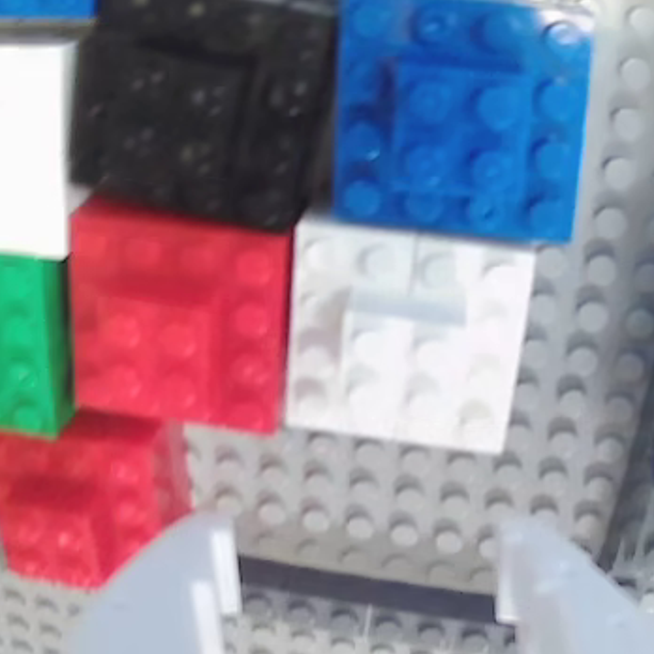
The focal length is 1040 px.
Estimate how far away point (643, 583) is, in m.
0.178
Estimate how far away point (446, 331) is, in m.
0.134
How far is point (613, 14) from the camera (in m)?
0.141
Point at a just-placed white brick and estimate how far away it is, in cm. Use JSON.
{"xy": [412, 342], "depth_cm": 13.5}
